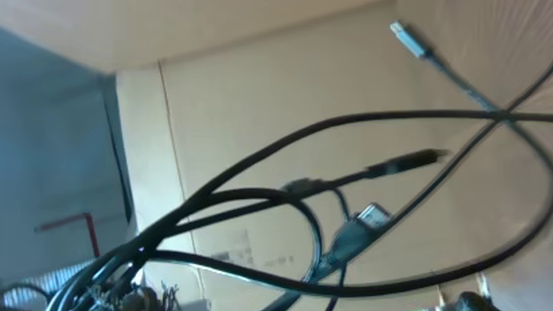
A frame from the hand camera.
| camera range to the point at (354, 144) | 111.5 cm. |
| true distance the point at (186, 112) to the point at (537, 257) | 91.8 cm. |
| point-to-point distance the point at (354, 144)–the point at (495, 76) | 56.7 cm. |
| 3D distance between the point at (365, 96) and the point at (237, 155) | 37.1 cm. |
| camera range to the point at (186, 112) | 122.2 cm. |
